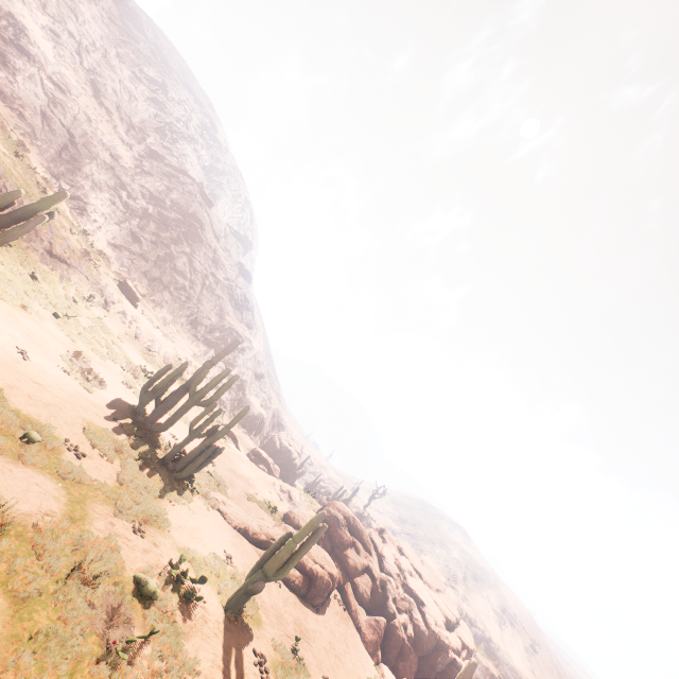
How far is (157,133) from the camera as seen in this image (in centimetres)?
6091

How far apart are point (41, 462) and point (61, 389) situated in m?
4.60

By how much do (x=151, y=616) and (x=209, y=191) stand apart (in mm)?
76672

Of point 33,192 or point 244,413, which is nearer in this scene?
point 244,413

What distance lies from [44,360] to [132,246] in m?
33.1

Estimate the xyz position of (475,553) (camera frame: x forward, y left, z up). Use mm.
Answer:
(79625, -31974, -50139)

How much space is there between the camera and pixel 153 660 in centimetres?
599

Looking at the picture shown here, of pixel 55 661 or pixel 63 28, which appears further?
pixel 63 28

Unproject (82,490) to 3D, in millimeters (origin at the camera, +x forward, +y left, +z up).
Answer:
(7945, 6021, -3538)

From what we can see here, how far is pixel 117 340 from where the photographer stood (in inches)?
899

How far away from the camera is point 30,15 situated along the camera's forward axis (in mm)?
39469

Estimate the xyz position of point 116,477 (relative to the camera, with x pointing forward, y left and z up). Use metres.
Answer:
(9.74, 6.41, -3.97)

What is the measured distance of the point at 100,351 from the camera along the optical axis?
1845cm

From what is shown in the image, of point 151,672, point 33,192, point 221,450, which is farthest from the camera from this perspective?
point 33,192

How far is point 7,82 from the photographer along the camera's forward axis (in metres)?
31.7

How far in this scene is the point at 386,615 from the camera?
18.0 m

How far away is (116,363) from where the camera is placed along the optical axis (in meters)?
19.0

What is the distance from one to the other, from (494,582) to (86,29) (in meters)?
119

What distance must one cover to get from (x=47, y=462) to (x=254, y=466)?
1968cm

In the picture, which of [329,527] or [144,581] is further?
[329,527]

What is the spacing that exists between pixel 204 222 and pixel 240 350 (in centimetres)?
2252

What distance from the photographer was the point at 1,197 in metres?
12.1

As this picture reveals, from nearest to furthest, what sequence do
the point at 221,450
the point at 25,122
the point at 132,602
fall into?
the point at 132,602 < the point at 221,450 < the point at 25,122
